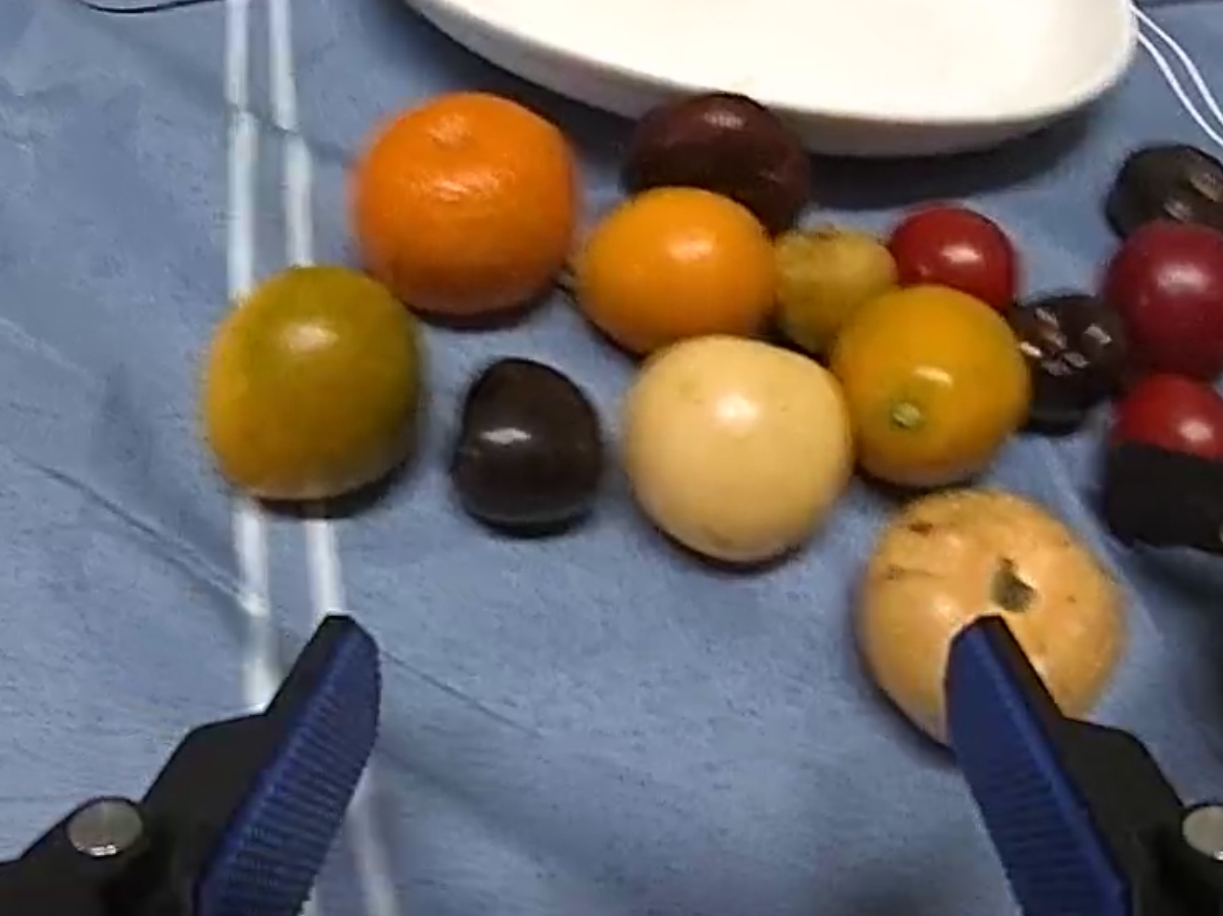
> In a Cartesian frame with y pointing up over the image, would subtracting the y of the red fruit at (1175, 281) from the y of the tan round fruit at (736, 438) give a positive or negative number?
negative
> If the tan round fruit at (736, 438) got shoved away from the red fruit at (1175, 281), would it move to the right from the camera's view?
no
> With left and right reversed by mistake, which of the red fruit at (1175, 281) or the tan round fruit at (736, 438) would be picked as 'the one on the right'?
the tan round fruit
